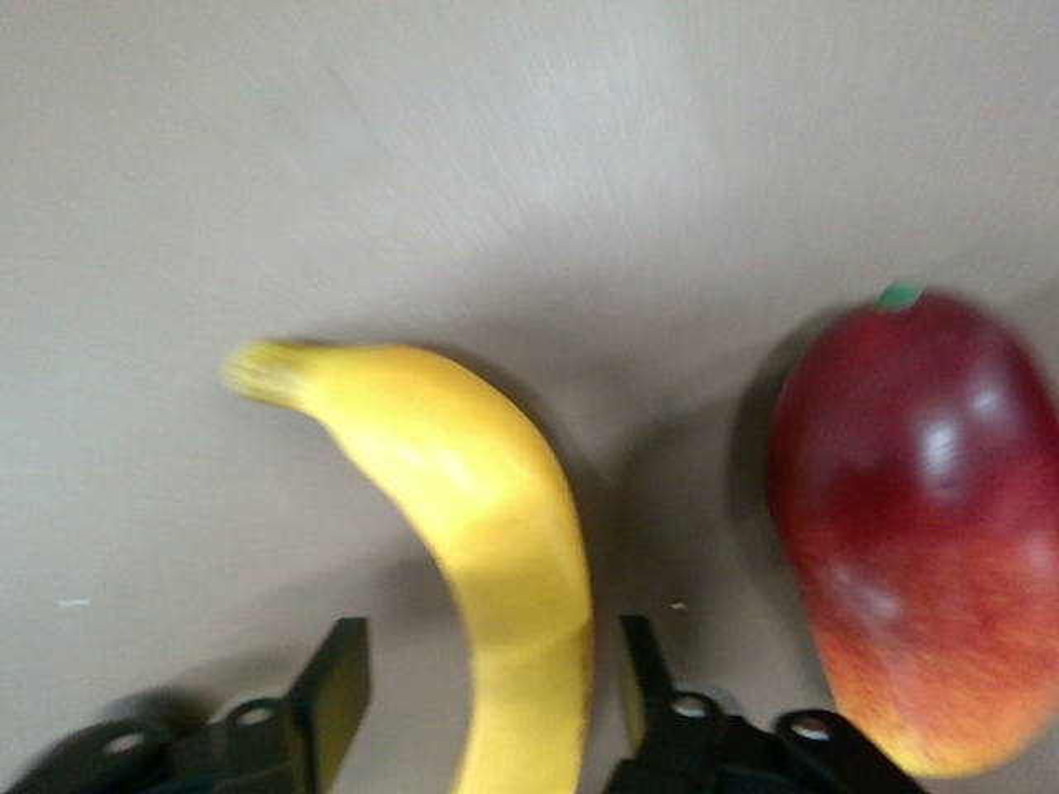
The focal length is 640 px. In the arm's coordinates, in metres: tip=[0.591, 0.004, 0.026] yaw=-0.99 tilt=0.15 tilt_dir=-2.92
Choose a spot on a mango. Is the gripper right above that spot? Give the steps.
Mango: pixel (919, 530)
Spot straight below the gripper: (494, 646)
Gap right in the picture ≈ 0.090 m
Gap up in the picture ≈ 0.043 m
Picture right, in the arm's axes = (cos(yaw), sin(yaw)) = (cos(-0.99), sin(-0.99)) = (0.549, -0.836)
Picture up, in the arm's axes = (-sin(yaw), cos(yaw)) = (0.836, 0.549)
Move = gap right × picture right + gap up × picture up = 0.090 × (0.549, -0.836) + 0.043 × (0.836, 0.549) = (0.085, -0.052) m
Target = tip + move = (0.591, 0.004) + (0.085, -0.052) = (0.676, -0.048) m
Distance to move = √(0.085² + (-0.052)²) = 0.100 m
Lined up (within 0.02 m)? 0.100 ≥ 0.02, so no
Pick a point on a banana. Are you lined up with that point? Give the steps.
Banana: pixel (480, 513)
Spot straight below the gripper: (494, 646)
Gap right in the picture ≈ -0.001 m
Gap up in the picture ≈ 0.037 m
Picture right, in the arm's axes = (cos(yaw), sin(yaw)) = (cos(-0.99), sin(-0.99)) = (0.549, -0.836)
Picture up, in the arm's axes = (-sin(yaw), cos(yaw)) = (0.836, 0.549)
Move = gap right × picture right + gap up × picture up = -0.001 × (0.549, -0.836) + 0.037 × (0.836, 0.549) = (0.030, 0.021) m
Target = tip + move = (0.591, 0.004) + (0.030, 0.021) = (0.621, 0.025) m
Distance to move = √(0.030² + 0.021²) = 0.037 m
Lined up (within 0.02 m)? 0.037 ≥ 0.02, so no
